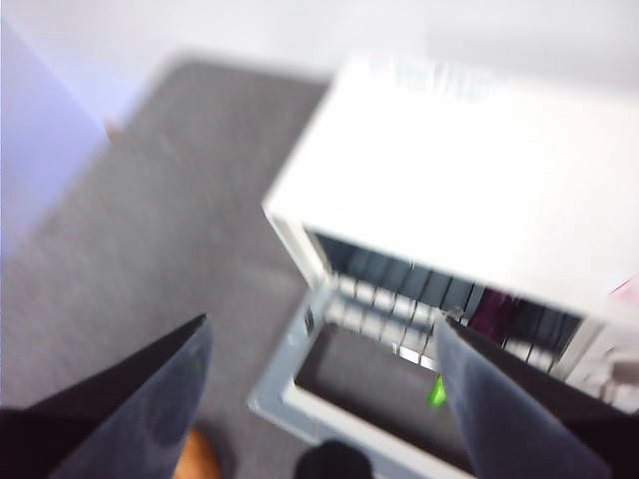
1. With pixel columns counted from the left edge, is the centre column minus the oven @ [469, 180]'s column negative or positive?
negative
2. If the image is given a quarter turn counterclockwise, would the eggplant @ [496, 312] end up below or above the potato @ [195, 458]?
above
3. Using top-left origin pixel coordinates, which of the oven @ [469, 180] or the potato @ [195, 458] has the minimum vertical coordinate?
the oven
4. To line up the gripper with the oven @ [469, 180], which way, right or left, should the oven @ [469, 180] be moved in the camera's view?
left
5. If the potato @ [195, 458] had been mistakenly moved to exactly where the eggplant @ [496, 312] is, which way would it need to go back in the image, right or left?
left
